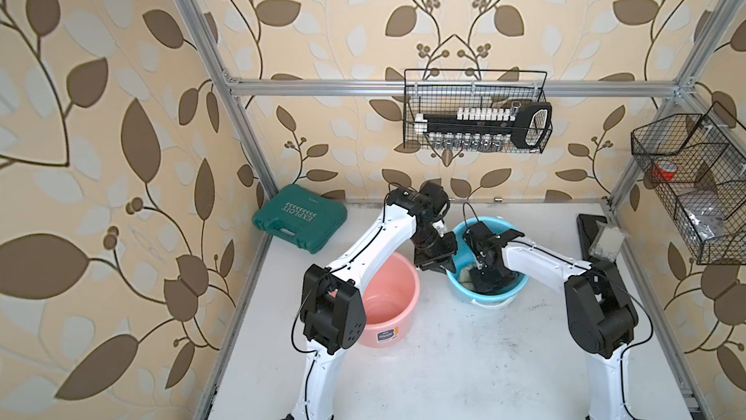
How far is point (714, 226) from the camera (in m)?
0.726
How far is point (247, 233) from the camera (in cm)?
110.0
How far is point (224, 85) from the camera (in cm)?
91.5
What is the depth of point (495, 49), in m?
0.871
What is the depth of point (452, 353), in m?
0.899
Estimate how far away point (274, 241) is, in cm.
111.9
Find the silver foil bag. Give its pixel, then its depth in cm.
(708, 221), 73.5 cm
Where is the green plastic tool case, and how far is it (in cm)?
(308, 217), 111.6 cm
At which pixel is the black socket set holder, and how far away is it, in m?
(466, 128), 0.857 m
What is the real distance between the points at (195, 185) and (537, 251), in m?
0.790
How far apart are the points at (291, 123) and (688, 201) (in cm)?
101.4
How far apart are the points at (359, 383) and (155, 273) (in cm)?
49.8
